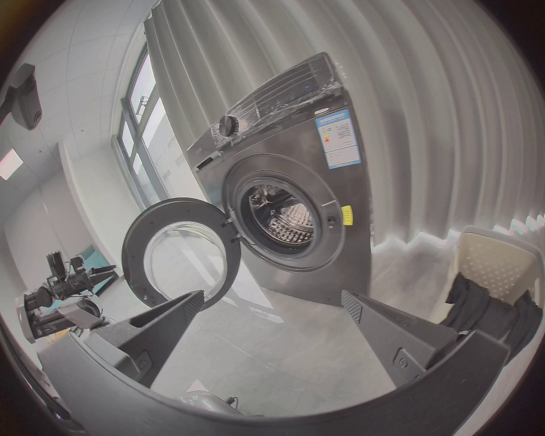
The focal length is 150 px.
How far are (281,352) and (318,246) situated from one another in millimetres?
484

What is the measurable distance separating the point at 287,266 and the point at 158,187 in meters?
2.730

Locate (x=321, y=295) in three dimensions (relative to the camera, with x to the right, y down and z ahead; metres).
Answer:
(0.209, 0.337, 0.577)

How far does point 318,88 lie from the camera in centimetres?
21.5

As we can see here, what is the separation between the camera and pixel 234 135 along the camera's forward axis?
1.201 feet

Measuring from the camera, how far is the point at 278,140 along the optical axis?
324mm

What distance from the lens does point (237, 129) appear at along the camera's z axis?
13.81 inches

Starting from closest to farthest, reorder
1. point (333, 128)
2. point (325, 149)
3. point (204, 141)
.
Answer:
point (333, 128) → point (325, 149) → point (204, 141)

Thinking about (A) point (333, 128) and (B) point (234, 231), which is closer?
(A) point (333, 128)

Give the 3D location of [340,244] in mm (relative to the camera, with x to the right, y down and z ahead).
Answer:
(192, 76, 395)

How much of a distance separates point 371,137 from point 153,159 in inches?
114.94

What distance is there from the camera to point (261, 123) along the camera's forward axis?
0.311 meters

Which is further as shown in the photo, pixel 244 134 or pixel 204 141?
pixel 204 141

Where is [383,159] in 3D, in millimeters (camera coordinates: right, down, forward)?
(524, -279, 575)

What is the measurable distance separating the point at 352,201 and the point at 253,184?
27.9cm

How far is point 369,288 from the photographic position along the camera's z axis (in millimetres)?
427

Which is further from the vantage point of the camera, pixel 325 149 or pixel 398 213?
pixel 398 213

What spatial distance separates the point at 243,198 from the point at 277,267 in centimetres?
32.0

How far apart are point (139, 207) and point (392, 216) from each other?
447.9cm

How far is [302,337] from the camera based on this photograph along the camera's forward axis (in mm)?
516

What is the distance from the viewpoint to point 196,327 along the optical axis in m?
0.712

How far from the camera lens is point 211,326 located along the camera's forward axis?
703 mm

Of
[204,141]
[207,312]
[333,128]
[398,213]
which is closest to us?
[333,128]
